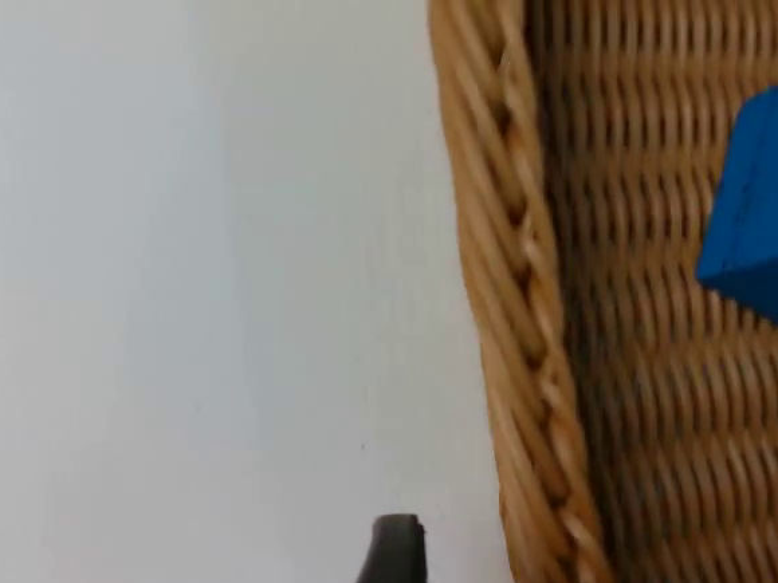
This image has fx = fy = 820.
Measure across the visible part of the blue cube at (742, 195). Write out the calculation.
Physical size ≈ 5.4 cm
Edge pixels: (742, 106), (742, 304)
Size in the image = 304 - 106 = 198 px
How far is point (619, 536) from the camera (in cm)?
20.9
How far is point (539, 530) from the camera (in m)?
0.15
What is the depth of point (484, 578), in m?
0.21
